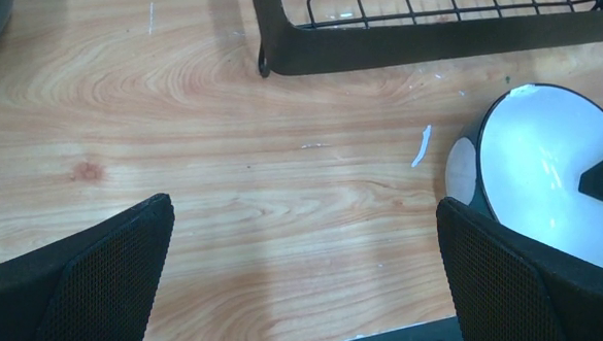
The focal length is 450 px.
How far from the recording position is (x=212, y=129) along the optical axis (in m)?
0.27

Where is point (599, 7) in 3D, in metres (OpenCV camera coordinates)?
(0.239, -0.131, 0.346)

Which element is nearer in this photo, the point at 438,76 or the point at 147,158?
the point at 147,158

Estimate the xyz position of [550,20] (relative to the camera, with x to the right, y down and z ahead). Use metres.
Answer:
(0.154, -0.093, 0.268)

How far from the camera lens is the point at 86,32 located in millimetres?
265

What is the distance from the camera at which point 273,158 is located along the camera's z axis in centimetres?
27.6

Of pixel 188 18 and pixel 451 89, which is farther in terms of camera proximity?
pixel 451 89

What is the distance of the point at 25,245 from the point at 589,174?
1.046 ft

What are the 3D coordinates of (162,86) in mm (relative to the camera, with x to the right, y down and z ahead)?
(-85, -52, 269)

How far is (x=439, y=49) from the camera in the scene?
0.28m

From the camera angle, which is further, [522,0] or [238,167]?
[522,0]

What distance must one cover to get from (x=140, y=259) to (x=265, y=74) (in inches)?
7.13

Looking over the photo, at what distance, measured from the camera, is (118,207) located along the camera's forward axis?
0.25 m

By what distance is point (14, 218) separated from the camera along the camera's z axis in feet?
0.77

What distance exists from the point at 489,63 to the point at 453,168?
12.0 cm

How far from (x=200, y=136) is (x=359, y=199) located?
0.347 feet

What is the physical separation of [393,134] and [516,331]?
213 millimetres

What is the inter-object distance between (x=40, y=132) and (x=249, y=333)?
0.16 m

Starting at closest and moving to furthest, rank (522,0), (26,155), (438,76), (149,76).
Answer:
(26,155), (149,76), (438,76), (522,0)

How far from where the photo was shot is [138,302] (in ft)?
0.41

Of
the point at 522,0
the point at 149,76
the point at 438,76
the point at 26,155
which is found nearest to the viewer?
the point at 26,155

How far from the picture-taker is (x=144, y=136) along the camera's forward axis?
260 mm

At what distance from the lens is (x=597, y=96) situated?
0.35 m
